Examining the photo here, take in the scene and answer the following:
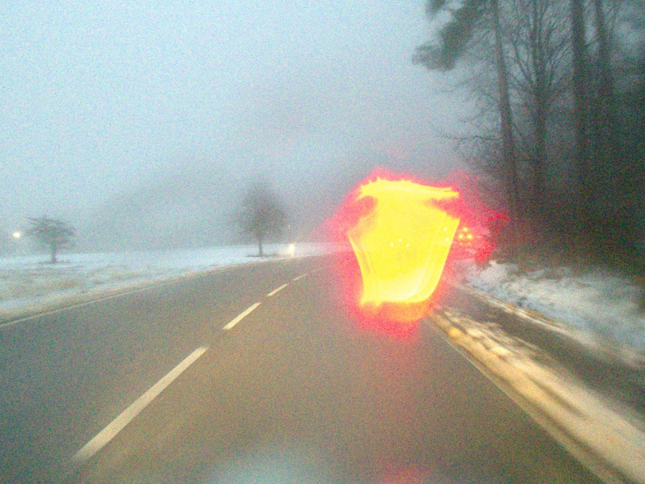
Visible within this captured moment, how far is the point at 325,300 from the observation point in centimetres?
1595

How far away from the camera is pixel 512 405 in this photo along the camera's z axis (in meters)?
6.47

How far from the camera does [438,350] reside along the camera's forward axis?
31.4ft

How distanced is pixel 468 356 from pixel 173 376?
3929 millimetres

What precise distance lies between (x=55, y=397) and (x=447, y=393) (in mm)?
3765

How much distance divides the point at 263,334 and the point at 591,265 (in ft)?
48.4

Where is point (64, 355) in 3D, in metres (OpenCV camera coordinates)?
(-3.05, 1.28, 8.04)

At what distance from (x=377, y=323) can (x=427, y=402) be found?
5979mm

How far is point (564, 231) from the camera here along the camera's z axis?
76.0 ft

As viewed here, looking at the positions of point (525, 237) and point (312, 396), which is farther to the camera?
point (525, 237)

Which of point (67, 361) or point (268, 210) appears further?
point (268, 210)

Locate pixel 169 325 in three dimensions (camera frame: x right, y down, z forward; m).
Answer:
(-2.47, 1.29, 10.97)

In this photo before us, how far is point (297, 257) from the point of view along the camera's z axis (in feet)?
158

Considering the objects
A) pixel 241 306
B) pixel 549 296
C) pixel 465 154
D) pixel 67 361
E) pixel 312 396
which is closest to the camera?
pixel 312 396

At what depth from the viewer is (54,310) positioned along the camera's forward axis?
40.7 ft

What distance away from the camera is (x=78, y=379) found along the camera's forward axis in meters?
6.99

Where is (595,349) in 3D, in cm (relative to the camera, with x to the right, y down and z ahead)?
(357, 133, 884)

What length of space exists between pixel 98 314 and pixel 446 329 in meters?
6.22

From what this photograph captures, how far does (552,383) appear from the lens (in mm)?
7010

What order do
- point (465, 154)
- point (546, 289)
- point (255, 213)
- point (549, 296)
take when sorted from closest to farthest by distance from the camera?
1. point (549, 296)
2. point (546, 289)
3. point (465, 154)
4. point (255, 213)

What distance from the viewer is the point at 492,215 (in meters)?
43.8

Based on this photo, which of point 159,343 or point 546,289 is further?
point 546,289

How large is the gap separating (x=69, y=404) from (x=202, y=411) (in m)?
1.14
